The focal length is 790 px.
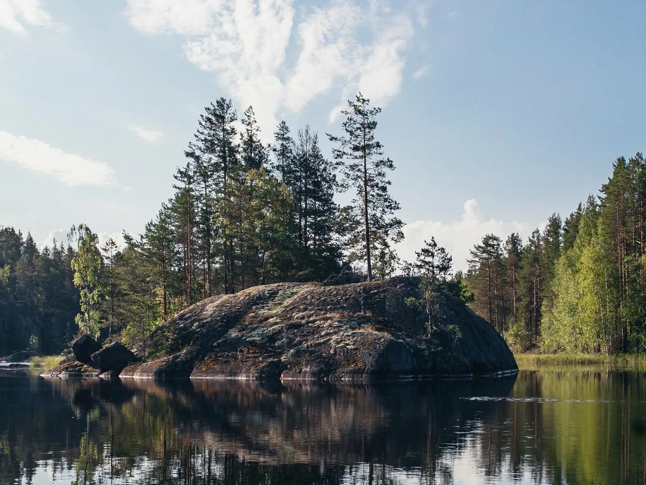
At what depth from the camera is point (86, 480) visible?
17.0m

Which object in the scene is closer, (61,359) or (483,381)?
(483,381)

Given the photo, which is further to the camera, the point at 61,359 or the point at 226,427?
the point at 61,359

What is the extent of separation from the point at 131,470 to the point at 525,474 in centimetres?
910

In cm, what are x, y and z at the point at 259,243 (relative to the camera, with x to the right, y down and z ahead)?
(-534, 28, 6705)

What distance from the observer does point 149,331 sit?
7742cm

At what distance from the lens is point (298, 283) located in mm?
62083

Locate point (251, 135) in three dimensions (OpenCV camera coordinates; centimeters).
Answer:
(-661, -962, 7481)

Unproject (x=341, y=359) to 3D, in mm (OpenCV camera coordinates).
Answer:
(1279, 8141, 53485)

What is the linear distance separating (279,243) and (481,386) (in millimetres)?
24094

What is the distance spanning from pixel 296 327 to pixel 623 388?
74.9ft

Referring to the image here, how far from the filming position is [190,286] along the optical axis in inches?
2964

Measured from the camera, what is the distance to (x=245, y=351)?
57.6 metres

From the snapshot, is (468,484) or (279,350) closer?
(468,484)

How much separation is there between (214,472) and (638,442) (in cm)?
1201

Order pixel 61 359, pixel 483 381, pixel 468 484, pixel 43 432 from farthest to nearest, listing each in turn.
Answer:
pixel 61 359 > pixel 483 381 > pixel 43 432 > pixel 468 484

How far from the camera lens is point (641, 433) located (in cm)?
2342

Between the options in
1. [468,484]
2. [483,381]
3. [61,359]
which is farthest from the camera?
[61,359]

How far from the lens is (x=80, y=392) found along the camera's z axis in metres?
47.0

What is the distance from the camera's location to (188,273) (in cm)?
7511

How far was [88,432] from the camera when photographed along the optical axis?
26.0m

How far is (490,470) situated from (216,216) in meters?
54.7

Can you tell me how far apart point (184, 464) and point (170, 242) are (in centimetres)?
5762
